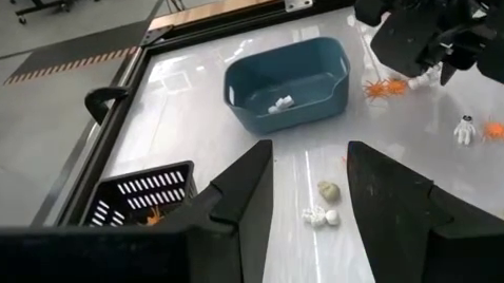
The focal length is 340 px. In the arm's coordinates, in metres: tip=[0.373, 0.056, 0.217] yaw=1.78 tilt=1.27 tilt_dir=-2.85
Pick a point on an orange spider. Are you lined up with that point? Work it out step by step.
Orange spider: at (496, 129)
Going straight down, the gripper lands: below the image
Gap right in the image ≈ 0.162 m
Gap up in the image ≈ 0.181 m
Image right, in the arm's axes = (cos(yaw), sin(yaw)) = (cos(1.78), sin(1.78)) = (-0.208, 0.978)
Image up, in the arm's axes = (-sin(yaw), cos(yaw)) = (-0.978, -0.208)
Move = gap right × image right + gap up × image up = 0.162 × (-0.208, 0.978) + 0.181 × (-0.978, -0.208) = (-0.211, 0.121) m
Goal = tip + move = (0.373, 0.056) + (-0.211, 0.121) = (0.162, 0.177) m
Length of the move = √((-0.211)² + 0.121²) = 0.243 m
Lined up (within 0.02 m)? 0.243 ≥ 0.02, so no
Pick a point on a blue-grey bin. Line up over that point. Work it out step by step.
Blue-grey bin: at (302, 71)
Going straight down, the gripper lands: below the image
Gap right in the image ≈ -0.029 m
Gap up in the image ≈ 0.325 m
Image right, in the arm's axes = (cos(yaw), sin(yaw)) = (cos(1.78), sin(1.78)) = (-0.208, 0.978)
Image up, in the arm's axes = (-sin(yaw), cos(yaw)) = (-0.978, -0.208)
Move = gap right × image right + gap up × image up = -0.029 × (-0.208, 0.978) + 0.325 × (-0.978, -0.208) = (-0.312, -0.096) m
Goal = tip + move = (0.373, 0.056) + (-0.312, -0.096) = (0.061, -0.040) m
Length of the move = √((-0.312)² + (-0.096)²) = 0.326 m
Lined up before moving (within 0.02 m)? 0.326 ≥ 0.02, so no
